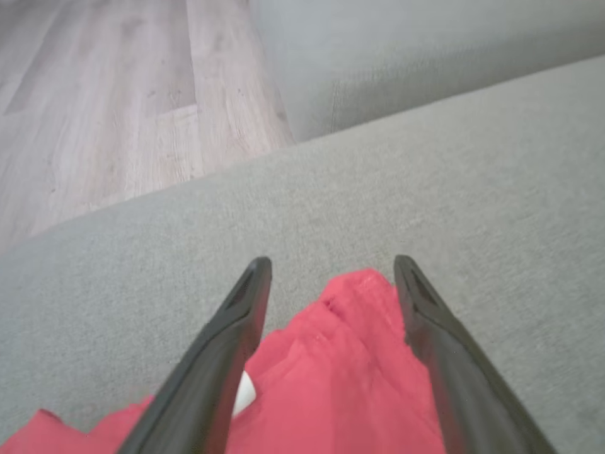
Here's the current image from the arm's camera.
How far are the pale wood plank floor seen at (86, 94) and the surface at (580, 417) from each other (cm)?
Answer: 149.9 cm
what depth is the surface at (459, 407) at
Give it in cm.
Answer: 5.7 cm
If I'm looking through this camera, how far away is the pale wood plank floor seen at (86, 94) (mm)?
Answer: 1174 mm
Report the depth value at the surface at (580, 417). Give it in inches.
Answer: 4.9 in
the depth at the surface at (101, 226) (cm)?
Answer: 27.8 cm
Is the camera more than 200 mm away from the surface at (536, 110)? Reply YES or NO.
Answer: YES
